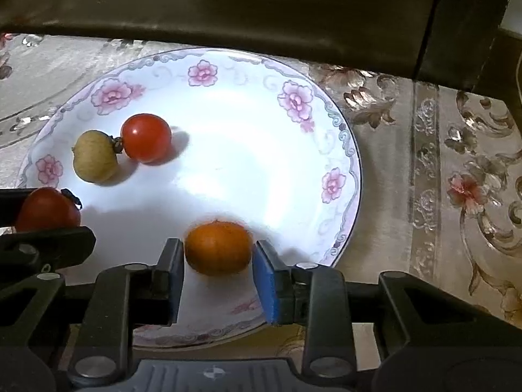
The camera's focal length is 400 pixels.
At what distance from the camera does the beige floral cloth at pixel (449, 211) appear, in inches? Roughly 7.7 inches.
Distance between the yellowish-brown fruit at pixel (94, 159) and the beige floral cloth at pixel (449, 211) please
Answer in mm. Roughly 200 millimetres.
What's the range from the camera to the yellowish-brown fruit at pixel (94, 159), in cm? Roughly 21.4 centimetres.
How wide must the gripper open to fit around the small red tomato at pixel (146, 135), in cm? Roughly 2.8 centimetres.
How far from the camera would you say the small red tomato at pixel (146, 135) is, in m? Roughly 0.220 metres.
